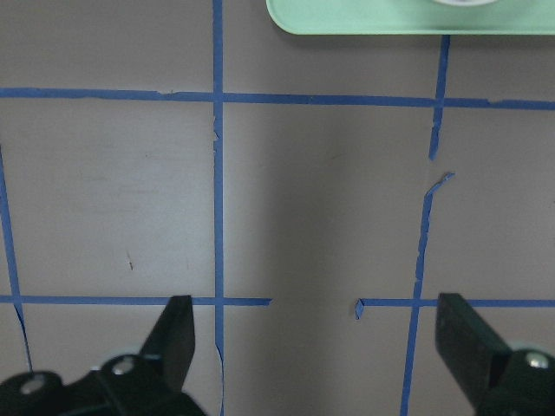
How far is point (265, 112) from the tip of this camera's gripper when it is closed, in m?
0.31

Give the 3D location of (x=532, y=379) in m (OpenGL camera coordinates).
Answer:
(0.057, -0.040, -0.092)

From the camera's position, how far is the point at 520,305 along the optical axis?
501 millimetres

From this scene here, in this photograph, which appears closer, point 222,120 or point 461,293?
point 222,120

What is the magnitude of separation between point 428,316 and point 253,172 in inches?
10.97

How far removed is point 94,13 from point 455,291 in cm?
50.7

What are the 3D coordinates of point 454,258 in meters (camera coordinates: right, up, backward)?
(0.203, -0.063, -0.483)

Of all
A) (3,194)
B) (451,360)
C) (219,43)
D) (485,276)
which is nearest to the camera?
(451,360)

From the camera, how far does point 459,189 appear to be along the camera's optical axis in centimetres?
46.2

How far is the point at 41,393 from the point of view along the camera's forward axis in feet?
0.29

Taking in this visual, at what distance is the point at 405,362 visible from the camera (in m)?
0.52

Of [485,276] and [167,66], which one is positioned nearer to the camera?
[167,66]

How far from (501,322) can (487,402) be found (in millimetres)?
498

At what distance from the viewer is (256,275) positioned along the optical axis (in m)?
0.48

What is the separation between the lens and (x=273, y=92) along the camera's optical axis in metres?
0.43

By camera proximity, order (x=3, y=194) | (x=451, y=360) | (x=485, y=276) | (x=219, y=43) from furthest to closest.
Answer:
(x=485, y=276), (x=3, y=194), (x=219, y=43), (x=451, y=360)

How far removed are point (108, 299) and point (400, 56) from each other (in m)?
0.43

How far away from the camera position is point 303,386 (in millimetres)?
521

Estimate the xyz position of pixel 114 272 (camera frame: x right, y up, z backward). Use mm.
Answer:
(-200, -78, -477)

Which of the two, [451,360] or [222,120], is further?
[222,120]

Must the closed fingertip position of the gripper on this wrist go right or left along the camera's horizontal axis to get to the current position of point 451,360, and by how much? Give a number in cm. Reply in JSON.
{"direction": "right", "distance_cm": 4.3}

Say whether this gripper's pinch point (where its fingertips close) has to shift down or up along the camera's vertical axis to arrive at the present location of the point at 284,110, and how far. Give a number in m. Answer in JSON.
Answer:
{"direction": "up", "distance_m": 0.141}

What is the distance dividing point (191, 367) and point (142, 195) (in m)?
0.23

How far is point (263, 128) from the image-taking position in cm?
44.1

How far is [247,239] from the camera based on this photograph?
1.546 feet

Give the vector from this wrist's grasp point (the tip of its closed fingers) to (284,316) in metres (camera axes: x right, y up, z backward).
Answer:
(-0.012, -0.097, -0.337)

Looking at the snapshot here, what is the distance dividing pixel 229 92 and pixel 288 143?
0.08 meters
